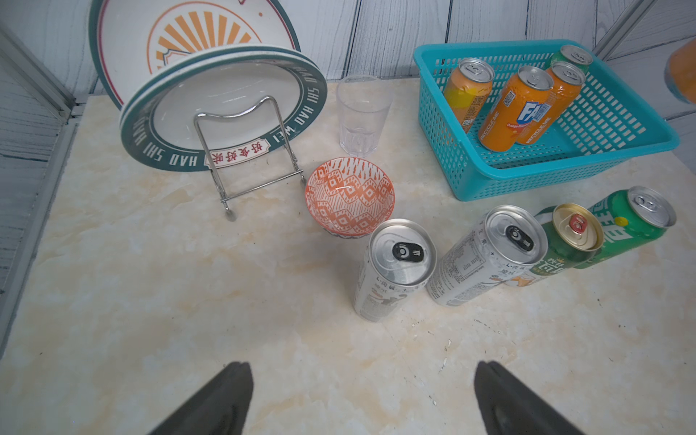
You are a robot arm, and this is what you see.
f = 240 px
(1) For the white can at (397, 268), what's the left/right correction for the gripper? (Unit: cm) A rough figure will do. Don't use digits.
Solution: Three centimetres to the right.
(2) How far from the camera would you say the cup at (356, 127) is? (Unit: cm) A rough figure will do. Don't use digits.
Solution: Thirty-five centimetres.
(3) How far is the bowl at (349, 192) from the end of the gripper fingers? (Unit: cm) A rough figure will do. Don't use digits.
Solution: Twenty-eight centimetres.
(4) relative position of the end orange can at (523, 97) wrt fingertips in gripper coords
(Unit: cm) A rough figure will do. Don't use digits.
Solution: Twenty-four centimetres to the right; nine centimetres up; thirty-four centimetres forward.
